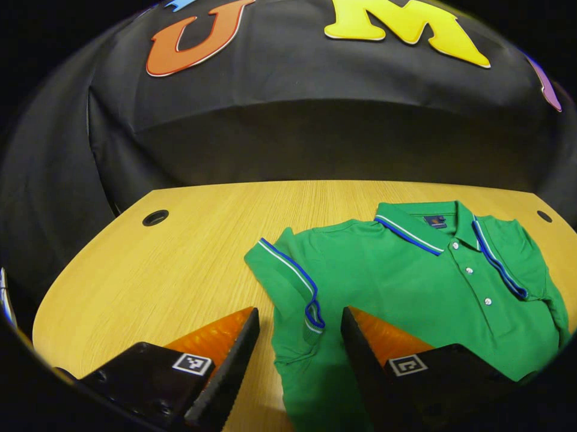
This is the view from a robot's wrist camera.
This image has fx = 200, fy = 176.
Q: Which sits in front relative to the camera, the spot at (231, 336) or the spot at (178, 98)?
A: spot at (231, 336)
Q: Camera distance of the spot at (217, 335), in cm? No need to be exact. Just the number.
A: 9
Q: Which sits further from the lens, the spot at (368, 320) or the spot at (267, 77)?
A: spot at (267, 77)
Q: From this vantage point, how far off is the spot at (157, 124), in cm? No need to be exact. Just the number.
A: 28
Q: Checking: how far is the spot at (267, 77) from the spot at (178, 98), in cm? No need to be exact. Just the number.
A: 17
